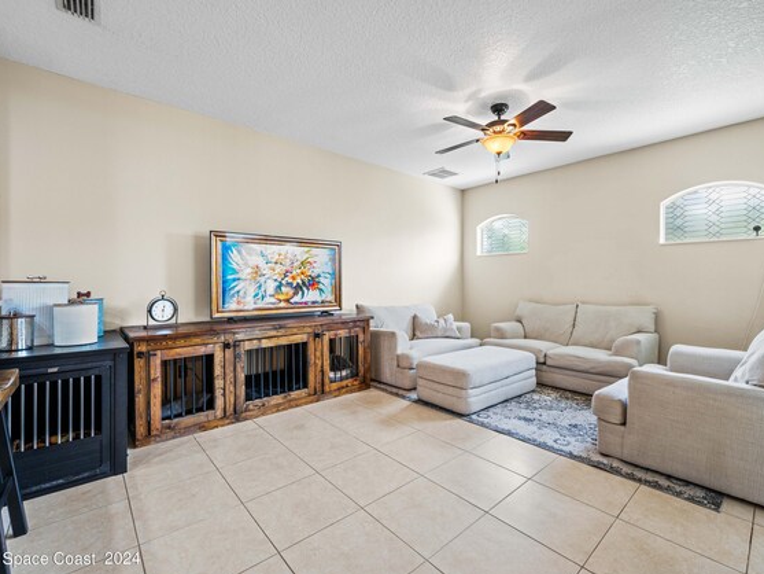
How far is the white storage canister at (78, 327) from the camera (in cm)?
235.7
